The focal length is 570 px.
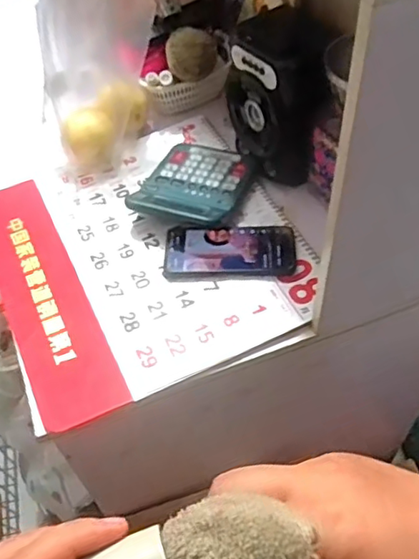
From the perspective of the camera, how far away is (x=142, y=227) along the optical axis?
31.06 inches

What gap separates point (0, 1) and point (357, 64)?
1076 millimetres

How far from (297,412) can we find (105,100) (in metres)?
0.82

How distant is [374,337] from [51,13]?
0.94 metres

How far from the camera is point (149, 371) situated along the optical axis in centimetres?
64.8

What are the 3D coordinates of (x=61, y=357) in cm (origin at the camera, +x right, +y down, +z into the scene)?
(-17.4, 9.2, 66.7)

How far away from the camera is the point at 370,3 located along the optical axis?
376mm

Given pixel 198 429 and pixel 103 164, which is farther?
pixel 103 164

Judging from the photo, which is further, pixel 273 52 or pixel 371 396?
pixel 371 396

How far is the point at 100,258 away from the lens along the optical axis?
2.492 ft

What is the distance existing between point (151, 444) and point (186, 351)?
169 mm

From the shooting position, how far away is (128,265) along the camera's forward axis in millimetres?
751

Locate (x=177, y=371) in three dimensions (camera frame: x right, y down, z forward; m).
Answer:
(-0.037, 0.105, 0.649)

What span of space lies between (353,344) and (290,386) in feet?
0.58

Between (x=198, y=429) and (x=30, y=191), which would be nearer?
(x=198, y=429)

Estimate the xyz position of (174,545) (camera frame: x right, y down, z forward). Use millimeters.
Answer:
(-13, 102, 213)

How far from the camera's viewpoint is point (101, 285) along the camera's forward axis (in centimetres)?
73.0

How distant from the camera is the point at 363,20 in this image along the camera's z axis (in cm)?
38.6

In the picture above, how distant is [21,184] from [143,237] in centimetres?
23.2

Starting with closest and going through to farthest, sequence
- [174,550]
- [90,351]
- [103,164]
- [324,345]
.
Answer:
[174,550] < [90,351] < [103,164] < [324,345]

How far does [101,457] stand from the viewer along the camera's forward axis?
2.318ft

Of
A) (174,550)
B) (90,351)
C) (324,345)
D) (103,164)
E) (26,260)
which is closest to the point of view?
(174,550)

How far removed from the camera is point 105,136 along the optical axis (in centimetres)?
82.9
